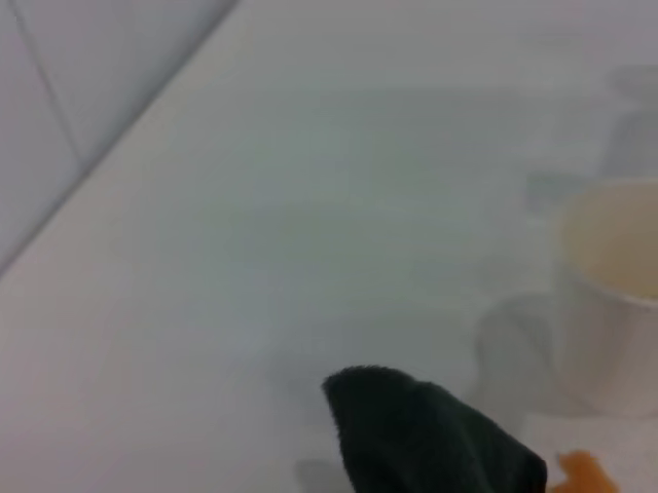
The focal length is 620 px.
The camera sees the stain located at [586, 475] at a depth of 25.2 centimetres.
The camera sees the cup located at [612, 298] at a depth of 21.7 centimetres.
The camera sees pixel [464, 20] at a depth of 59.1 centimetres.
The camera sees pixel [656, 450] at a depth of 25.7 centimetres.
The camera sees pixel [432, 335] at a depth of 31.3 centimetres.
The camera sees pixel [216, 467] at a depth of 27.0 centimetres.
